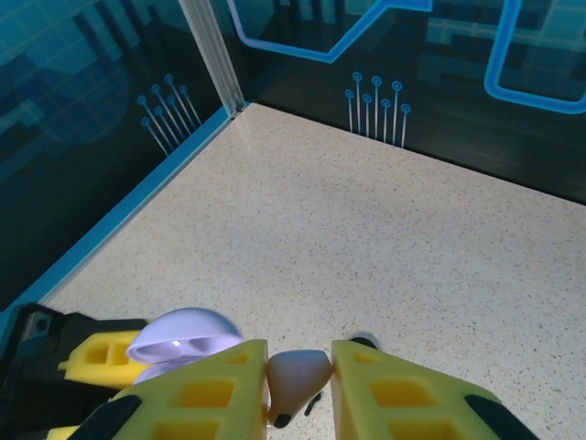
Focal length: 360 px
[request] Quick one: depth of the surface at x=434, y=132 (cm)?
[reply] 60.9 centimetres
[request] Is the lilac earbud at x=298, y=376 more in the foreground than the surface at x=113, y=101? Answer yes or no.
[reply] Yes
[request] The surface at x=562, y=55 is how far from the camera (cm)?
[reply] 42.0 centimetres
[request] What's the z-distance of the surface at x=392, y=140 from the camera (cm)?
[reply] 68.0 centimetres
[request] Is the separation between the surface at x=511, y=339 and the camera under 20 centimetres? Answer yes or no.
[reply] No
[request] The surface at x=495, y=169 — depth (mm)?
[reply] 589 millimetres
